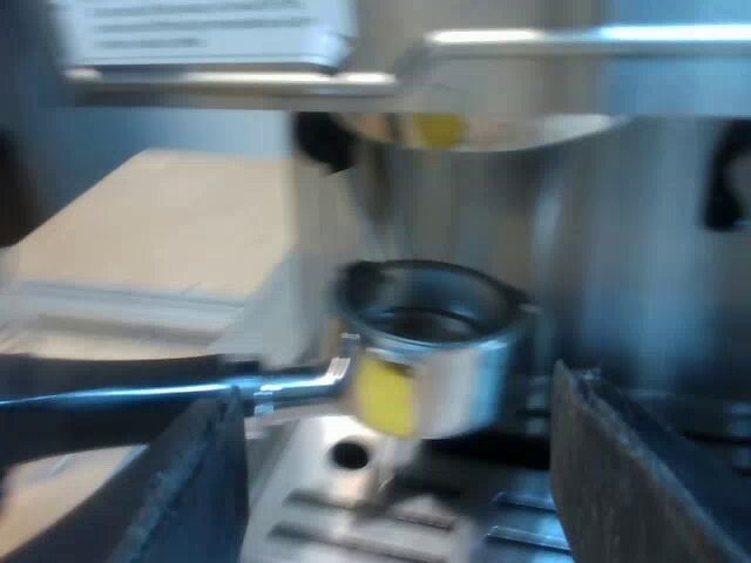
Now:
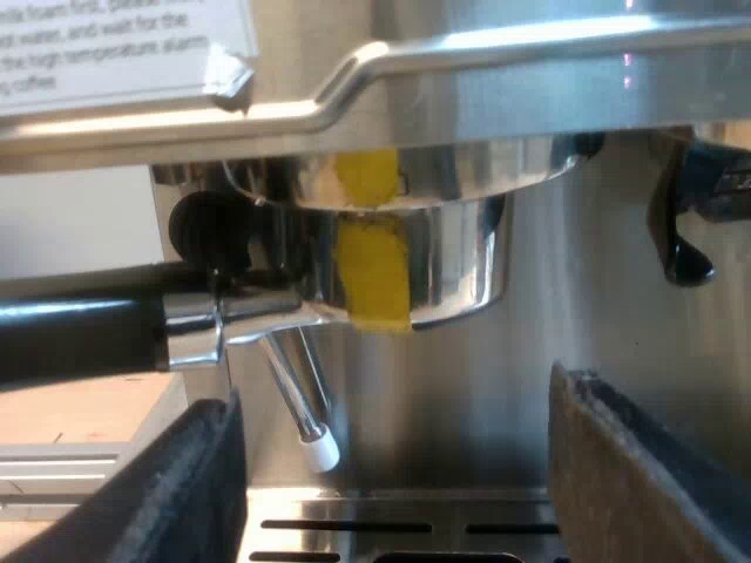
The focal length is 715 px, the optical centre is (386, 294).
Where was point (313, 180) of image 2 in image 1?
[397, 125]
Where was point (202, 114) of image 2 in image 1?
[309, 77]
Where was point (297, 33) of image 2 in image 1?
[387, 20]
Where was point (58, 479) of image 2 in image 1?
[186, 317]
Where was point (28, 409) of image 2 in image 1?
[163, 253]
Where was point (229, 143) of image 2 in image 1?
[328, 100]
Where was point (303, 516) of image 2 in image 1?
hidden
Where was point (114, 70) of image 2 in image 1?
[244, 38]
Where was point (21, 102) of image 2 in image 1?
[175, 55]
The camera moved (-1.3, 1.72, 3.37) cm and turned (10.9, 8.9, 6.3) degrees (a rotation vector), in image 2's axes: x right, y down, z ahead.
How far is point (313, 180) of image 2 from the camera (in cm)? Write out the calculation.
Match in image 1: (397, 125)
Lens distortion: small
Corrected for the turn = (397, 125) rotated by (-10.9, -8.9, -6.3) degrees = (275, 269)
Disparity in y = 269 - 180 = 89 px
Pixels from centre = 269 - 294 = -25 px
Depth = (focal length * move down - pixels from centre * move ahead) / disparity = (715 * 1.72 - (-25) * 3.37) / 89 = (1229.8 - (-84.25)) / 89 = 1314.05 / 89 = 14.8 cm
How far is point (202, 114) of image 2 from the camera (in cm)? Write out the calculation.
Match in image 1: (309, 77)
Lens distortion: small
Corrected for the turn = (309, 77) rotated by (-10.9, -8.9, -6.3) degrees = (183, 230)
Disparity in y = 230 - 114 = 116 px
Pixels from centre = 230 - 294 = -64 px
Depth = (focal length * move down - pixels from centre * move ahead) / disparity = (715 * 1.72 - (-64) * 3.37) / 116 = (1229.8 - (-215.68)) / 116 = 1445.48 / 116 = 12.5 cm
